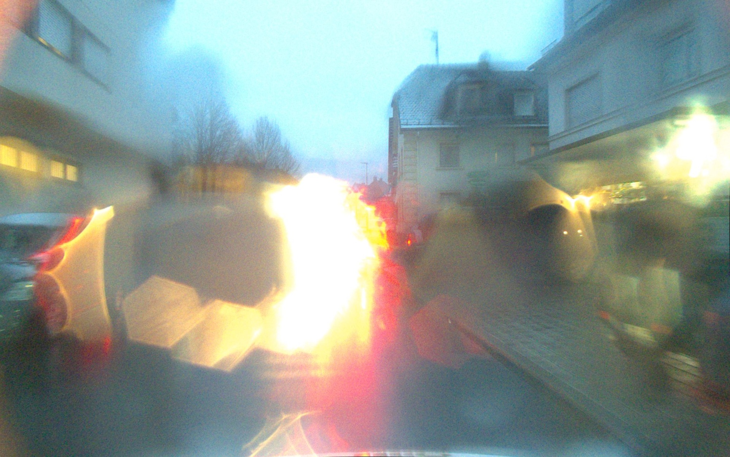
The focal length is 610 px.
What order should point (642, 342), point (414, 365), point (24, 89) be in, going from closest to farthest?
1. point (642, 342)
2. point (414, 365)
3. point (24, 89)

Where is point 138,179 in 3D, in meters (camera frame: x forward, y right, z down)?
(23.44, -8.89, -1.65)

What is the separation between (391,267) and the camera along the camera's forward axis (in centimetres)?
2231

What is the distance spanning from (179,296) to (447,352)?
78.3 feet

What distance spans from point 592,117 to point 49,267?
661 inches

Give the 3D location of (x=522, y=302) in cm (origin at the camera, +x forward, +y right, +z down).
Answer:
(1186, 293, 144)

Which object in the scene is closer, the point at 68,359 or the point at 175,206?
the point at 68,359

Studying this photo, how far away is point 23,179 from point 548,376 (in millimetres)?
12747

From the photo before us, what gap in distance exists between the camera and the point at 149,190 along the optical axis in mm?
28768

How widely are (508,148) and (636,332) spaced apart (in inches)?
1147

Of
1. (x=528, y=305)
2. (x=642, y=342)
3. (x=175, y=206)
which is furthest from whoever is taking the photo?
(x=175, y=206)

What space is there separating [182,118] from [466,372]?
25.2 meters

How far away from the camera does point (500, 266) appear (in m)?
14.7

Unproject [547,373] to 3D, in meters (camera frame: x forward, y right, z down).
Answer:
(6.54, 1.88, 1.51)

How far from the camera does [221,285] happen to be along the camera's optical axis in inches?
1161

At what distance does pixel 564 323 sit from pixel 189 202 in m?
23.2

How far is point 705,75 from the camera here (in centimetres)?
1418

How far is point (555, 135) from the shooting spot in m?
22.4

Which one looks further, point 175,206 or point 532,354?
point 175,206

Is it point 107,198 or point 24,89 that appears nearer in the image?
point 24,89

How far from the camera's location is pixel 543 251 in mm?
14813

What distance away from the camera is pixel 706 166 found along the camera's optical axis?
554 inches

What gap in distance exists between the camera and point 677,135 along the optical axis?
15.3 metres
